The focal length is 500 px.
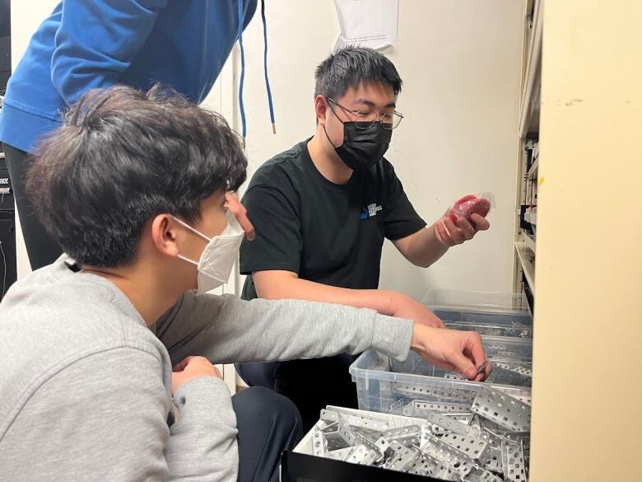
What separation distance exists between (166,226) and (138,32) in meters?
0.45

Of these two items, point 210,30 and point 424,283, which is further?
point 424,283

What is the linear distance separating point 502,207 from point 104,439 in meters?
1.56

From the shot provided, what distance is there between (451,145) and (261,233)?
93cm

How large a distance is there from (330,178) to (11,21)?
65.4 inches

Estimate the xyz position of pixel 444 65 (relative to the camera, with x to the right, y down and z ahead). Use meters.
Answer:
(0.44, -0.62, 1.77)

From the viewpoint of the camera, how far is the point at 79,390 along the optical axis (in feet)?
1.55

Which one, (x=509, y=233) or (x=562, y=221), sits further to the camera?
(x=509, y=233)

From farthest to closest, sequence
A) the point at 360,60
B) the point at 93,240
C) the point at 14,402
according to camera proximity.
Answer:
the point at 360,60 → the point at 93,240 → the point at 14,402

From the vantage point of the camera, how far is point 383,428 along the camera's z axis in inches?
30.3

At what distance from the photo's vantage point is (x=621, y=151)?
49cm

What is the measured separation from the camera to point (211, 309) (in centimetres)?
90

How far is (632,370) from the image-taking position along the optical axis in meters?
0.49

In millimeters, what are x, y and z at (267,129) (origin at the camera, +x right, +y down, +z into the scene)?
(-222, -458, 2047)

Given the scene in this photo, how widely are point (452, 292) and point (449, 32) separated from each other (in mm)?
909

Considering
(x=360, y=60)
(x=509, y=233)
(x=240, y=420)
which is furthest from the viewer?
(x=509, y=233)

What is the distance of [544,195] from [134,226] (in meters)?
0.47

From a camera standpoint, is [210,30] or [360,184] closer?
[210,30]

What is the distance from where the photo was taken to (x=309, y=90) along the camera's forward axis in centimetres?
197

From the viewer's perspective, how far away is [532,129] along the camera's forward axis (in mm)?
1580

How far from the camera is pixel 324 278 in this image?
52.2 inches

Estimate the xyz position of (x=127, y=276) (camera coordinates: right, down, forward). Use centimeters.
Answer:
(-25, 5, 64)

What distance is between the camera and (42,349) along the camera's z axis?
0.49 metres
